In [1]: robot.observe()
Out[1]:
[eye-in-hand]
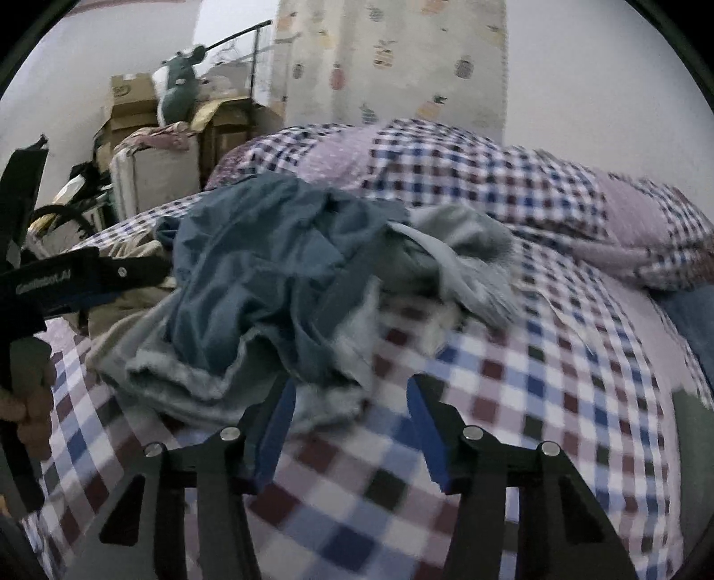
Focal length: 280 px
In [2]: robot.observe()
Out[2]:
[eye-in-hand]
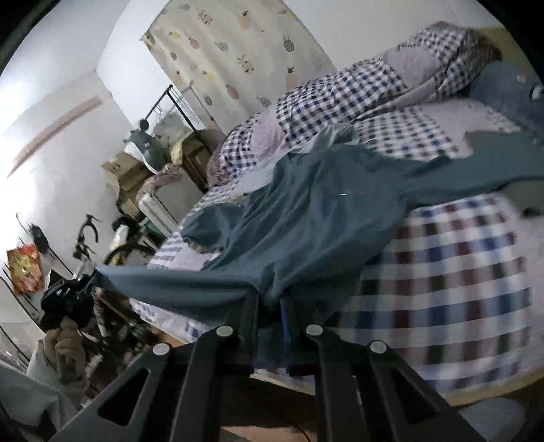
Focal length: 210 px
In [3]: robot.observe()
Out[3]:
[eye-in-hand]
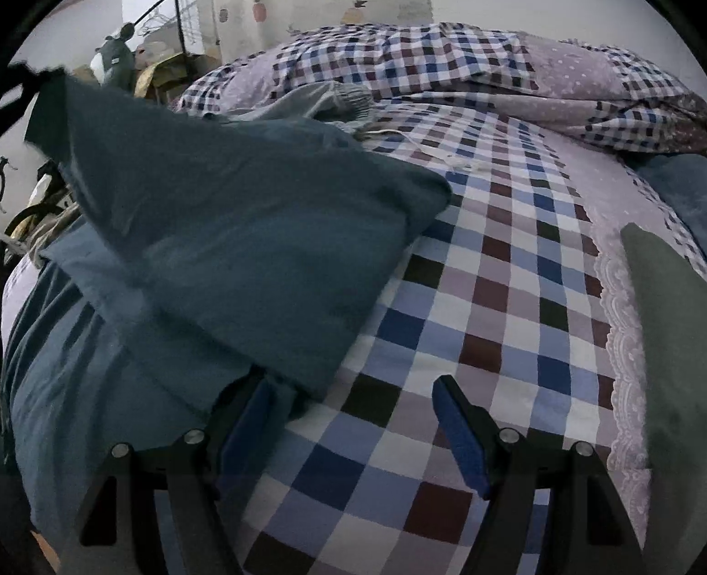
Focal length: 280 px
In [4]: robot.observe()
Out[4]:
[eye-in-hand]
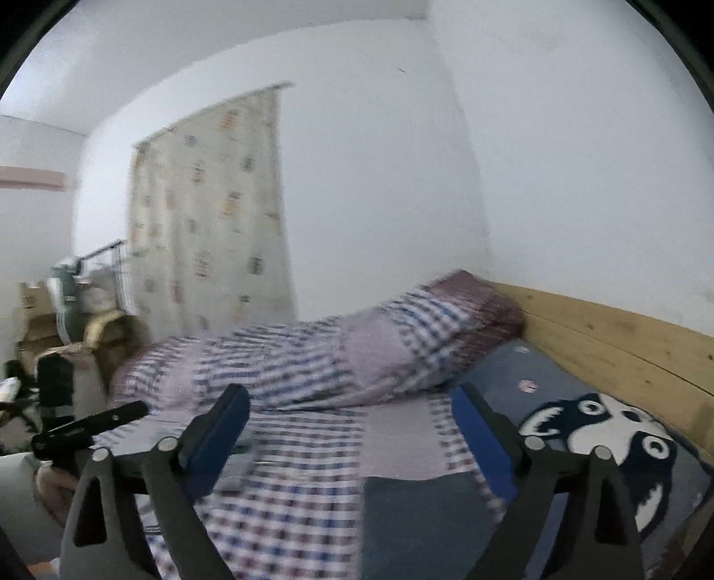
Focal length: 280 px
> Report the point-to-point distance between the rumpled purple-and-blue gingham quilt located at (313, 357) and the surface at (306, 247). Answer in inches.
24.8 inches.
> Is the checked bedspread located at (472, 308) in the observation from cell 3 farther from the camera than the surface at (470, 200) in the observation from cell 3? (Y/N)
N.
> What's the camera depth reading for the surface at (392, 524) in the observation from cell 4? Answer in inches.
17.3 inches.
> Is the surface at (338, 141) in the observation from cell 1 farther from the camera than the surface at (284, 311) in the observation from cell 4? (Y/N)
N.
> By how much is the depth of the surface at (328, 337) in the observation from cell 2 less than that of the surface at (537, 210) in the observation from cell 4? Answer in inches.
29.5 inches.
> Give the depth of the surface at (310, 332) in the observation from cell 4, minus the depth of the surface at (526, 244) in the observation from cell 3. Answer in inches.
38.7 inches.
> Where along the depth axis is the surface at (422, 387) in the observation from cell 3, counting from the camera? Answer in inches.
5.4 inches.
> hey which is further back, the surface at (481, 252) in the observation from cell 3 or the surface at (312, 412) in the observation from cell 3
The surface at (481, 252) in the observation from cell 3.
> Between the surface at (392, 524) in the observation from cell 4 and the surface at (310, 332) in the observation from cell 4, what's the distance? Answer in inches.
34.1 inches.
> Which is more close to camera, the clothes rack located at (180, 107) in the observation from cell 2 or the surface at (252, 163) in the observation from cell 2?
The surface at (252, 163) in the observation from cell 2.
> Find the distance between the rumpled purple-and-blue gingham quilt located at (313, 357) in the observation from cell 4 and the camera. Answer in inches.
39.6 inches.
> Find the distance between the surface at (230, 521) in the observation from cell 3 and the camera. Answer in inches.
3.3 inches.
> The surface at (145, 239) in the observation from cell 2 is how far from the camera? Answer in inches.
66.9 inches.
